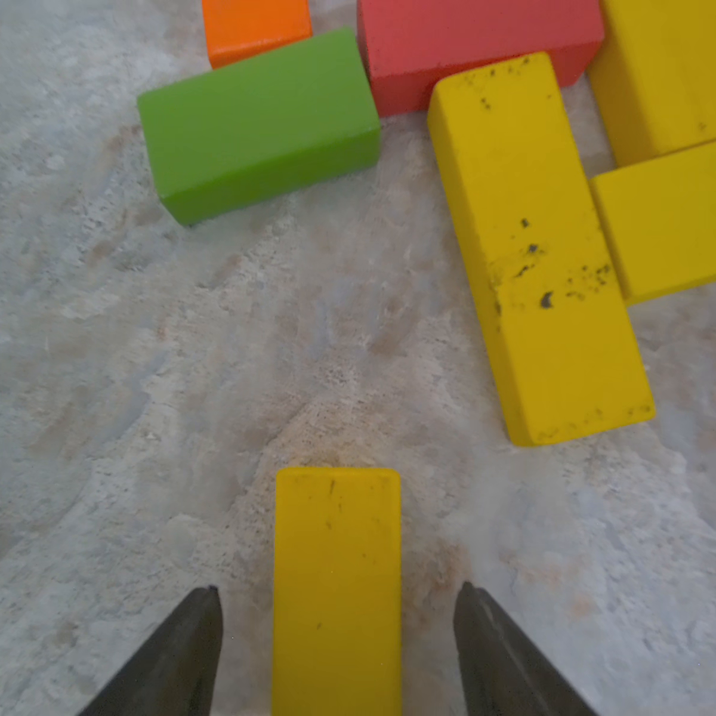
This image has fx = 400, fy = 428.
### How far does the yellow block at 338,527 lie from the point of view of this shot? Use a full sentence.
The camera sees the yellow block at 338,527 at a depth of 9.0 cm.

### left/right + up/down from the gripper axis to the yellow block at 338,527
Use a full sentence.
The lateral and vertical move bringing the gripper in line with the yellow block at 338,527 is 0.0 cm left and 1.8 cm up.

